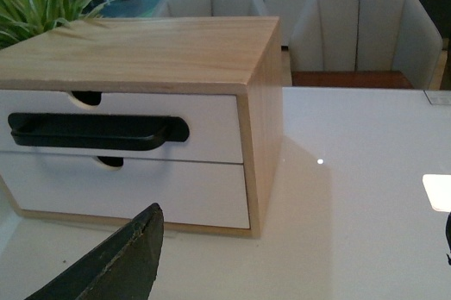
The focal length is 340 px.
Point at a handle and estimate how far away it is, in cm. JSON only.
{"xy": [96, 131], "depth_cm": 34.3}
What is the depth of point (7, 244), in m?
0.440
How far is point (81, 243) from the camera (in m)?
0.436
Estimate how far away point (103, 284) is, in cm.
7.0
